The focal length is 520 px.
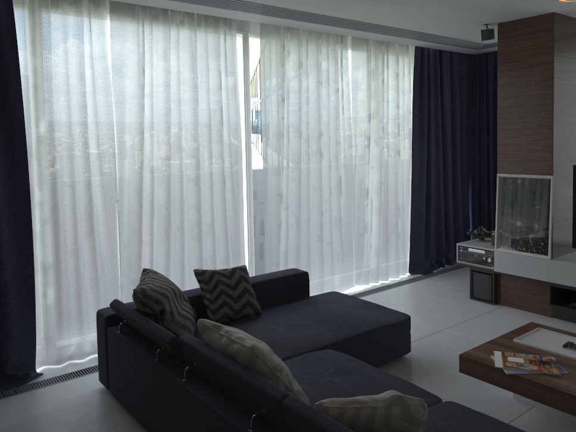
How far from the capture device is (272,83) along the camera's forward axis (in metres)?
4.60

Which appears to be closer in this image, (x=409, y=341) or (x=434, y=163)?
(x=409, y=341)

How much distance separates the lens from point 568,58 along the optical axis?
4.38m

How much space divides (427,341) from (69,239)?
2.74 m

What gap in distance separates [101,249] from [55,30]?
62.2 inches

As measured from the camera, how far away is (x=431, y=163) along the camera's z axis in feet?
19.7

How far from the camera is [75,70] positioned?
3.58 metres

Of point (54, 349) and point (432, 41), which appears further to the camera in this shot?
point (432, 41)

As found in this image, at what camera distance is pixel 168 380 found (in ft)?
8.44

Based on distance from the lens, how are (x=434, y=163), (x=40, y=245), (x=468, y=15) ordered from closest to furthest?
(x=40, y=245), (x=468, y=15), (x=434, y=163)

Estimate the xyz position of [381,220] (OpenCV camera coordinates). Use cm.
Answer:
(99, 5, 556)

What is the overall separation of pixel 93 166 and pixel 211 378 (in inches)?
79.8

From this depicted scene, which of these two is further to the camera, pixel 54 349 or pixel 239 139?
pixel 239 139

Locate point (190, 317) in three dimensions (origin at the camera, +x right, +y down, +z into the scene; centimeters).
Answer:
(-58, 60, 317)

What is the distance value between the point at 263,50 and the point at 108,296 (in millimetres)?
2383

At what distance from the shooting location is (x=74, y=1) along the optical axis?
3494 millimetres

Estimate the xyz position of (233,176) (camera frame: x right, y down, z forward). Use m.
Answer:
(-0.46, -0.34, 4.46)

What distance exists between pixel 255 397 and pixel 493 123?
17.0 feet

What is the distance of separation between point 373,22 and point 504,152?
165cm

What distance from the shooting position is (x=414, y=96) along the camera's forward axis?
18.8 feet

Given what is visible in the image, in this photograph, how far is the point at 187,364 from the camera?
2.62m

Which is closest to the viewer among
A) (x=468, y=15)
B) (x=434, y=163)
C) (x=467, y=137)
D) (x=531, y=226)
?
(x=468, y=15)

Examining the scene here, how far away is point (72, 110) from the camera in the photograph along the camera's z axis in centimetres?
361
